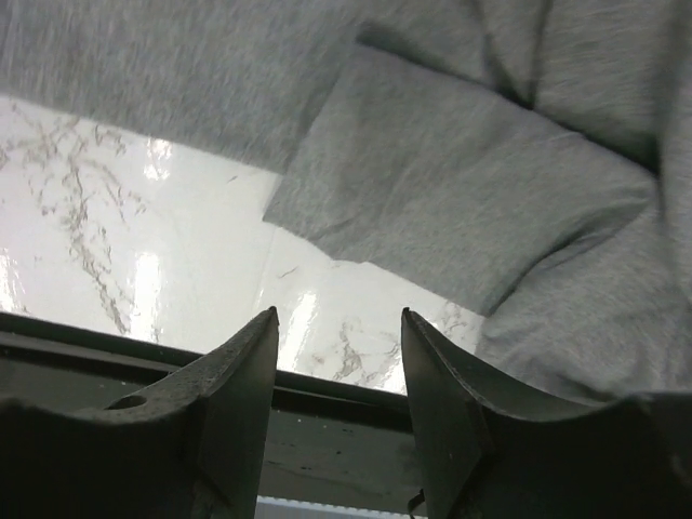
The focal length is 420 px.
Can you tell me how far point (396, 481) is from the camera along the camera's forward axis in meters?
0.36

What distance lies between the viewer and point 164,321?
0.26 m

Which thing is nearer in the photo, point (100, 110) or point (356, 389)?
point (100, 110)

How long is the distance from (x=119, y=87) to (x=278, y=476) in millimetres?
307

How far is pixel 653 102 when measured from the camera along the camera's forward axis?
16.6cm

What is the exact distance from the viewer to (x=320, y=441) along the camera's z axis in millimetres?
323

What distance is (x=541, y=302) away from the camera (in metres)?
0.24

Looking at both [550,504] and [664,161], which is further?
[664,161]

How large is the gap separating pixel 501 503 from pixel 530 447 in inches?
0.82

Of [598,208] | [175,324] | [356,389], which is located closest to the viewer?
[598,208]

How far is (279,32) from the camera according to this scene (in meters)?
0.16

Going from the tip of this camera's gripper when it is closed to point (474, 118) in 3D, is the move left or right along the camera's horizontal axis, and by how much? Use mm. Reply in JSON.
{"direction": "right", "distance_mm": 52}

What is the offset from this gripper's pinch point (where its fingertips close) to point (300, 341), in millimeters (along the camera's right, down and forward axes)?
(-26, 30, 119)

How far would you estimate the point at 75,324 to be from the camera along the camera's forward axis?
0.25 m

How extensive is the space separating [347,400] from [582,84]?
0.783 feet

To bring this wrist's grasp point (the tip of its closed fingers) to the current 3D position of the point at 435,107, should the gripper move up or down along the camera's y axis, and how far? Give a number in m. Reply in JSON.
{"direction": "up", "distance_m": 0.078}

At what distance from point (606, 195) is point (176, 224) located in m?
0.20

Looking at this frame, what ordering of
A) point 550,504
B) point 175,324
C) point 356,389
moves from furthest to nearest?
point 356,389
point 175,324
point 550,504

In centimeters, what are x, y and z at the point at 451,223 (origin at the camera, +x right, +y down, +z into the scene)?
(5.3, -1.8, 20.9)

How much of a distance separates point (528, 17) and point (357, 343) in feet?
0.64

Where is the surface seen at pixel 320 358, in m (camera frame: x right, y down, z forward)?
(-0.015, 0.064, 0.277)

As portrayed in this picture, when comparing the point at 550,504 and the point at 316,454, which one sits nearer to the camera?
the point at 550,504

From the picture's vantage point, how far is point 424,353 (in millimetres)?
106

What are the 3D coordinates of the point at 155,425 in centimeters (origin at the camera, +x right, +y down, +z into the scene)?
(-2.4, 2.1, 5.3)

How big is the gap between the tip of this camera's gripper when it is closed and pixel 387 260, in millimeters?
92

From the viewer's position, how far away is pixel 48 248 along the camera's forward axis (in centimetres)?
22.3
